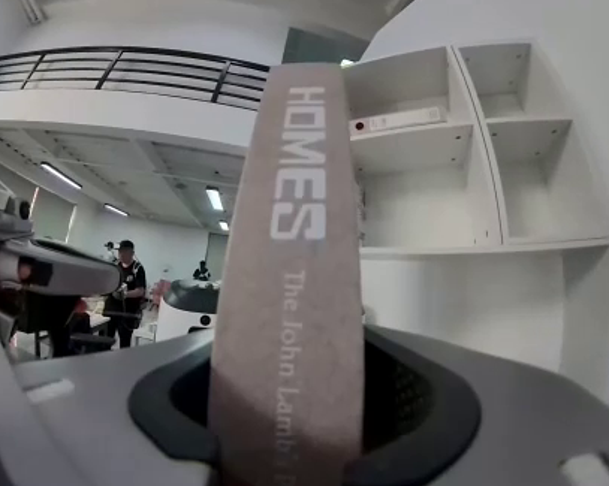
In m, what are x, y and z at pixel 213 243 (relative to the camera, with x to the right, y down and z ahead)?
(-2.535, 0.031, 6.044)

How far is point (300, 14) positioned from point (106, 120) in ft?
9.776

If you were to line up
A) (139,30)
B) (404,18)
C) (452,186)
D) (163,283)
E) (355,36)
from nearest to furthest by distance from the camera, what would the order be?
(452,186) < (404,18) < (139,30) < (355,36) < (163,283)

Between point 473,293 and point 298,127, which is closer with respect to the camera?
point 298,127

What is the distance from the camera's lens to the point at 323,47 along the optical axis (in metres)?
2.699

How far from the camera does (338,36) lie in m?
2.605

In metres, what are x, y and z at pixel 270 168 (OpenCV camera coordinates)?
(-0.015, -0.032, 0.093)

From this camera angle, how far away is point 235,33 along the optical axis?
88.61 inches

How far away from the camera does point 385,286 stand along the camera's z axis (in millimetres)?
1353

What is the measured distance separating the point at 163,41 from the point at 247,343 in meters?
3.807

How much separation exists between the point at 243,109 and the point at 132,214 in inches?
204.66

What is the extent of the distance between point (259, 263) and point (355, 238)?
0.115 feet

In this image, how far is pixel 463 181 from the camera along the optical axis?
63.8cm

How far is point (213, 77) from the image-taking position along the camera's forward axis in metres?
2.183

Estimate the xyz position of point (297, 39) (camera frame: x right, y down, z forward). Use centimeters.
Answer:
(-11.1, -300.1, 256.9)

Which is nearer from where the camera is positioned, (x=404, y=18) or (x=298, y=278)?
(x=298, y=278)

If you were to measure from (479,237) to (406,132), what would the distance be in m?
0.345

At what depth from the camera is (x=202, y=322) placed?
1.073 metres

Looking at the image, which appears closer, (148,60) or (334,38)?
(148,60)

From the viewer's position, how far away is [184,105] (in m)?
1.866

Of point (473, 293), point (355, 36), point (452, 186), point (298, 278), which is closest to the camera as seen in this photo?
point (298, 278)

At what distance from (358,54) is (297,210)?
4201 millimetres

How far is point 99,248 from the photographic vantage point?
507.5 cm
